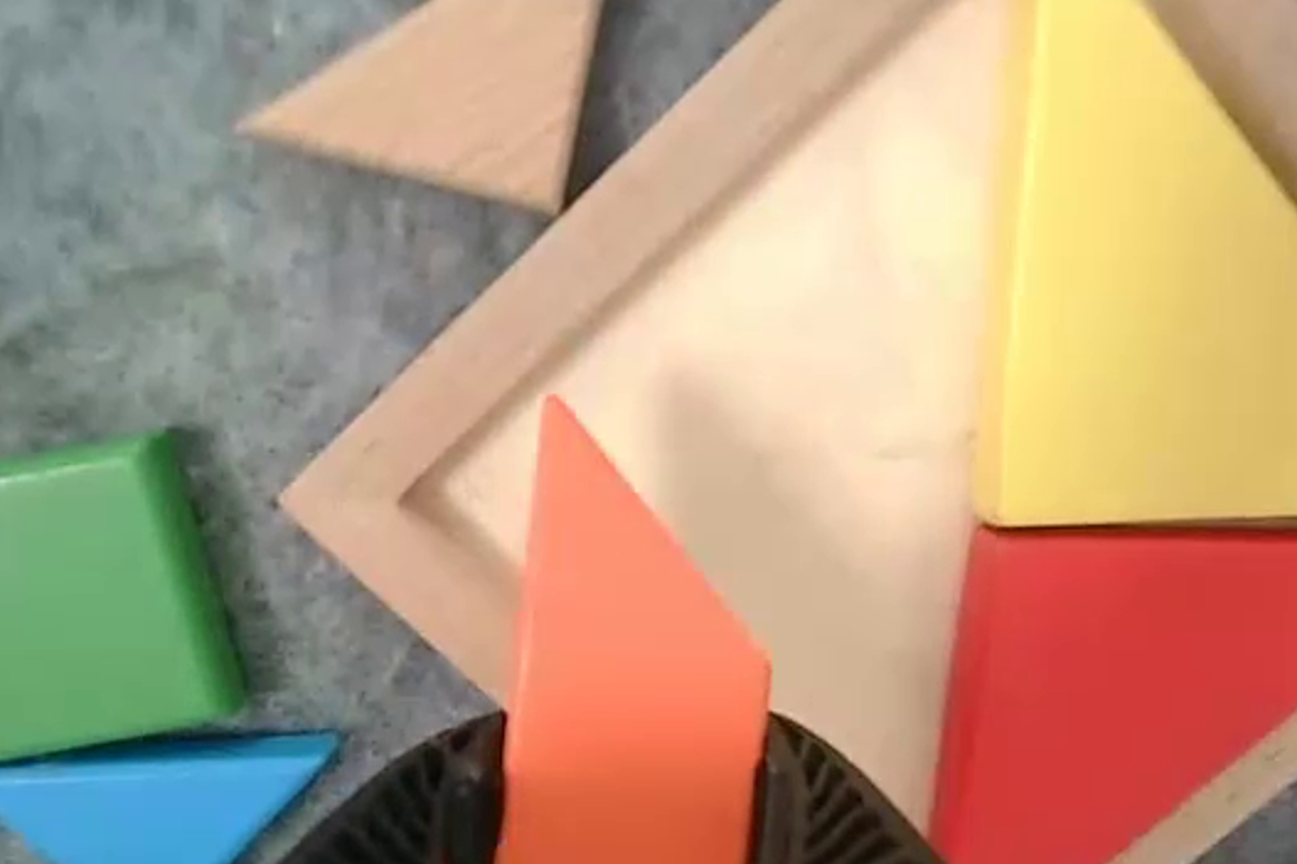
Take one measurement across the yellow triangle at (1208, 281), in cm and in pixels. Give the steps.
Real span ≈ 5.3 cm
Opposite edges: (1208, 87), (1208, 520)
Span in the image = 520 − 87 = 433 px
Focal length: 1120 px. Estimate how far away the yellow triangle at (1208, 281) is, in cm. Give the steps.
Distance = focal length × real span ÷ span in the image = 1120 × 5.3 ÷ 433 = 13.7 cm
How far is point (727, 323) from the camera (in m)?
0.139
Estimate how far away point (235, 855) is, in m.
0.147
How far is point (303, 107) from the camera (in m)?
0.121
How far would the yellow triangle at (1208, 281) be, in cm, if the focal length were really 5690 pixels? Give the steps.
Distance = focal length × real span ÷ span in the image = 5690 × 5.3 ÷ 433 = 69.6 cm
